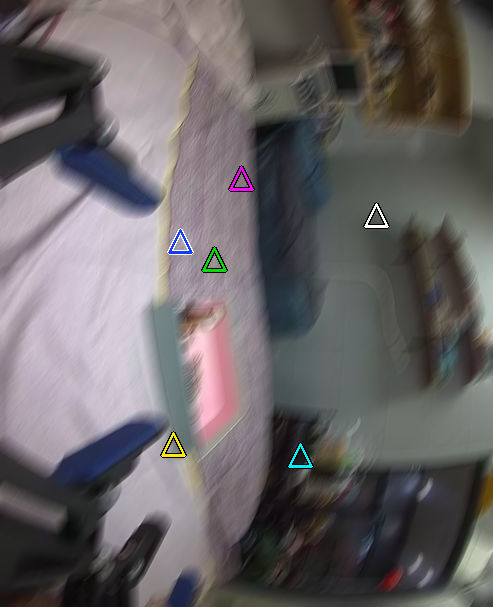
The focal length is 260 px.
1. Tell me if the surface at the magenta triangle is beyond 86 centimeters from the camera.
no
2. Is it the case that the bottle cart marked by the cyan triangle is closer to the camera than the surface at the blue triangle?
no
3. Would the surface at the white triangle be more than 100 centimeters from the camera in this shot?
yes
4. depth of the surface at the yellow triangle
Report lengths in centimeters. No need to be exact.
30 centimeters
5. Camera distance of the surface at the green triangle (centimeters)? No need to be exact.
46 centimeters
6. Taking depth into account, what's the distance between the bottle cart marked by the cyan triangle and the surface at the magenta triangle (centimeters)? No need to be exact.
93 centimeters
